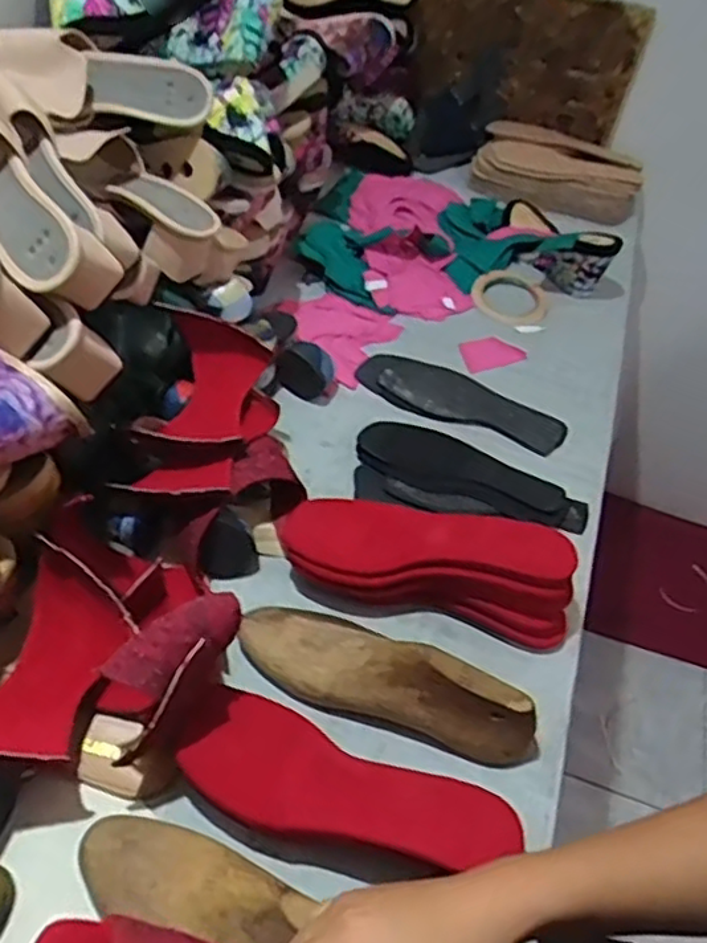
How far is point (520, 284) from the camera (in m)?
0.994
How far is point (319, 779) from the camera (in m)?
0.497
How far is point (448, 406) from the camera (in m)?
0.851
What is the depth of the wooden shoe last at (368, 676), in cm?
57.7
